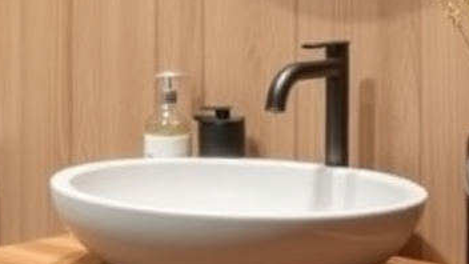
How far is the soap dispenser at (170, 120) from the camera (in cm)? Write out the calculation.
Opposite edges: (169, 69), (165, 159)
Actual size ≈ 14.2 cm
Size in pixels = sqrt((169 - 165)^2 + (159 - 69)^2) = 90 px
Focal length ≈ 1620 px
Depth = focal length * actual size / size in pixels = 1620 * 14.2 / 90 = 255.6 cm
